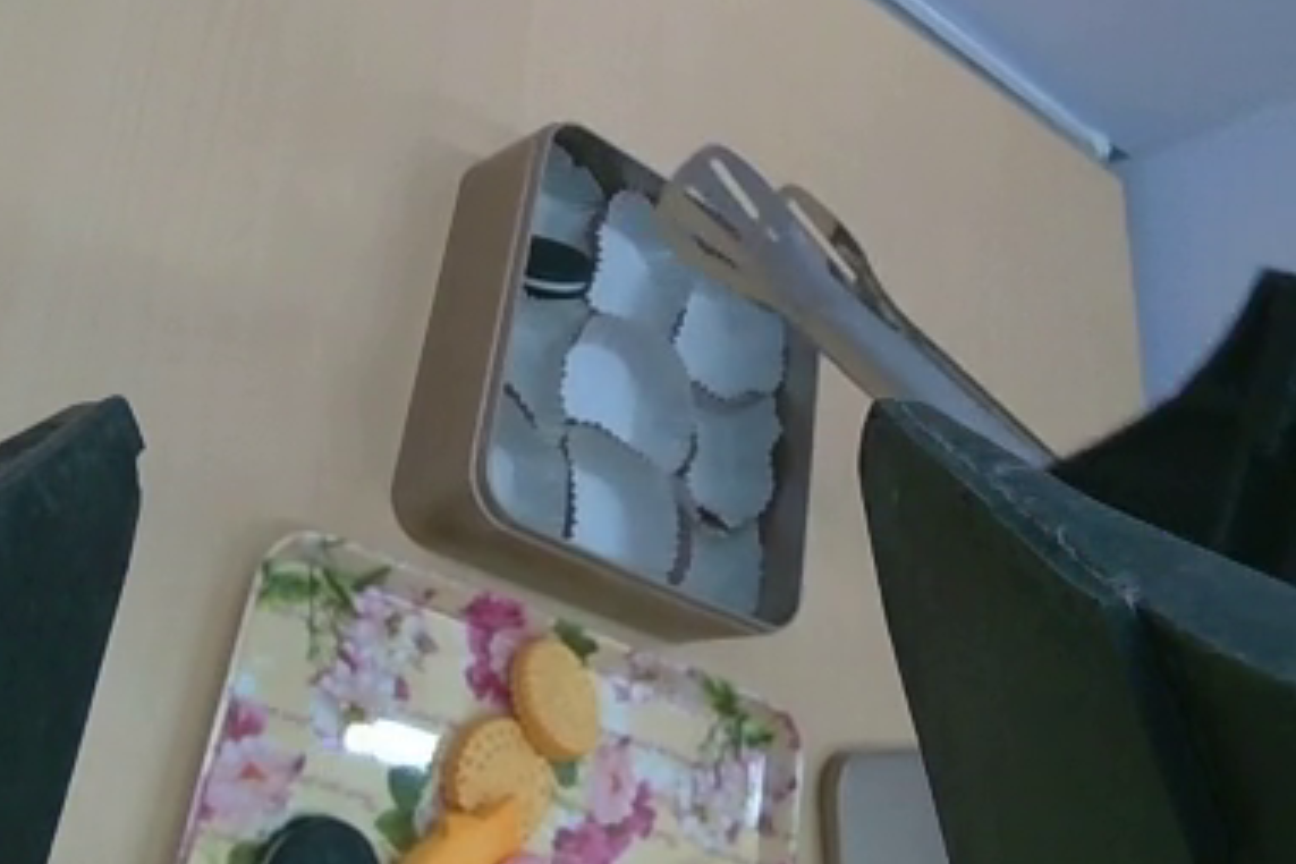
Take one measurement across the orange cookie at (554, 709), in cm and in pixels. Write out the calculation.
Real size: about 4.7 cm
Edge pixels: (554, 637), (554, 760)
Size in the image = 760 - 637 = 123 px
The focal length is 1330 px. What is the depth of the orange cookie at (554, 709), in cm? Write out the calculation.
Distance = focal length * real size / size in the image = 1330 * 4.7 / 123 = 50.8 cm
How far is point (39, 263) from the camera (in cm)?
45.8
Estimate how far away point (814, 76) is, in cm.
80.7
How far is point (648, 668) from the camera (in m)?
0.578
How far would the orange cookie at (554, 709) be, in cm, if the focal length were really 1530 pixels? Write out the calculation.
Distance = focal length * real size / size in the image = 1530 * 4.7 / 123 = 58.5 cm
